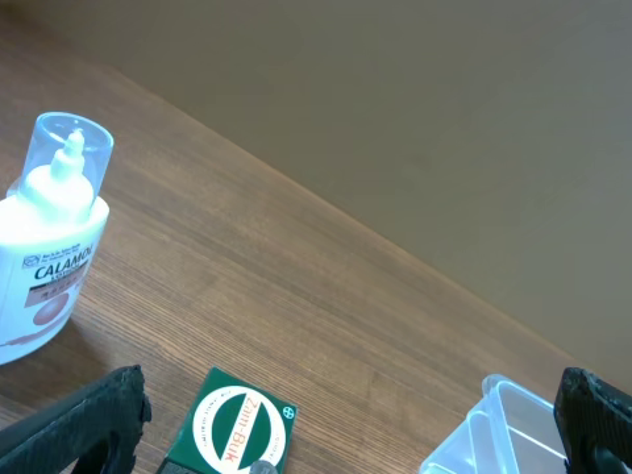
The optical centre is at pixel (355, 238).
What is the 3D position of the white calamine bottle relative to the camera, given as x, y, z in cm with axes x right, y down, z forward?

-13.8, -0.2, 18.6

